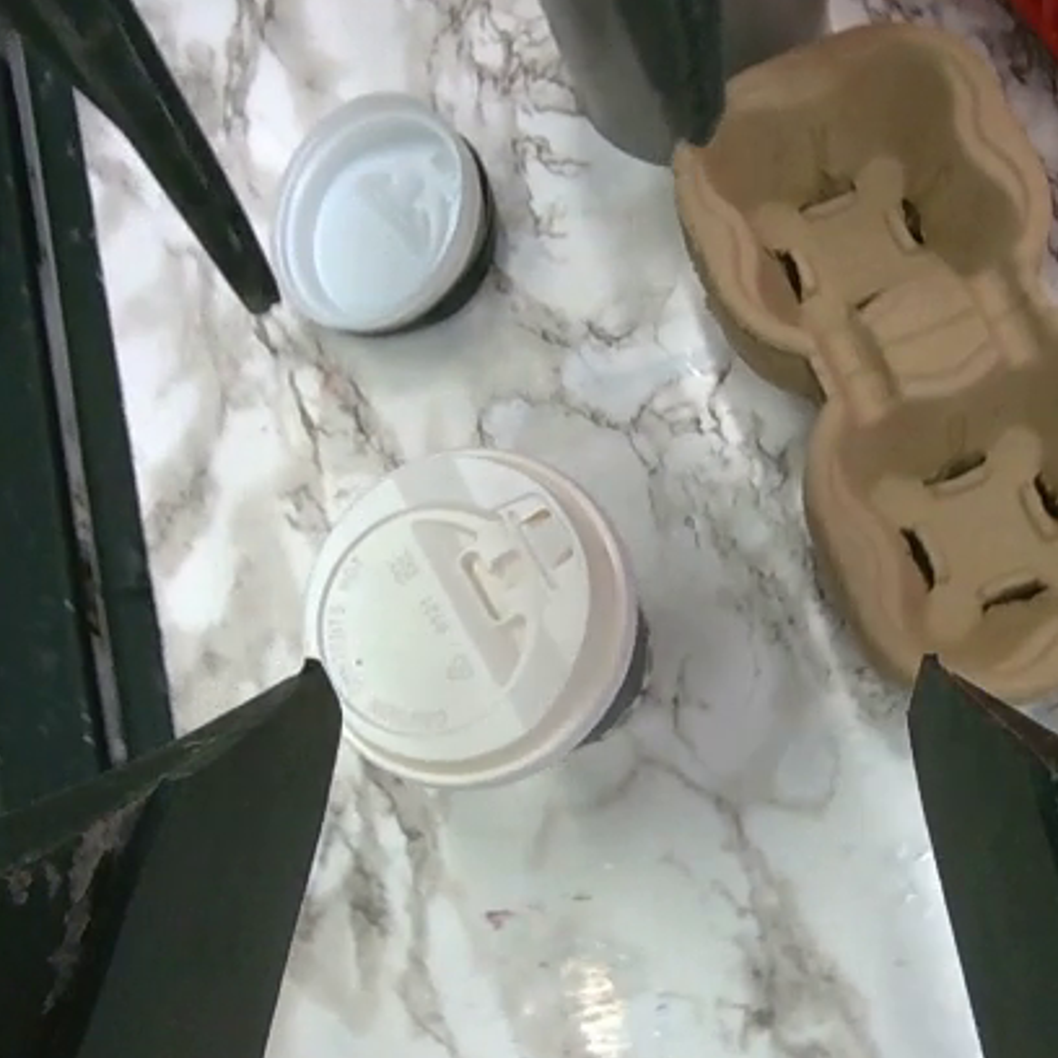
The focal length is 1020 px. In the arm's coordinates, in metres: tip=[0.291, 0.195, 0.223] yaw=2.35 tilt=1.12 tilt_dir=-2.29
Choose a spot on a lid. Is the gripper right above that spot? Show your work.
Lid: at (473, 608)
Where the gripper would land: (743, 770)
Error right in the image: about -0.055 m
Error up in the image: about 0.035 m
Image right, in the arm's axes = (cos(yaw), sin(yaw)) = (cos(2.35), sin(2.35)) = (-0.703, 0.711)
Image up, in the arm's axes = (-sin(yaw), cos(yaw)) = (-0.711, -0.703)
Move = error right * image right + error up * image up = -0.055 * (-0.703, 0.711) + 0.035 * (-0.711, -0.703) = (0.014, -0.064) m
Goal = tip + move = (0.291, 0.195) + (0.014, -0.064) = (0.305, 0.131) m
Distance to move = sqrt(0.014^2 + (-0.064)^2) = 0.066 m
Lined up (within 0.02 m)? 0.066 >= 0.02, so no
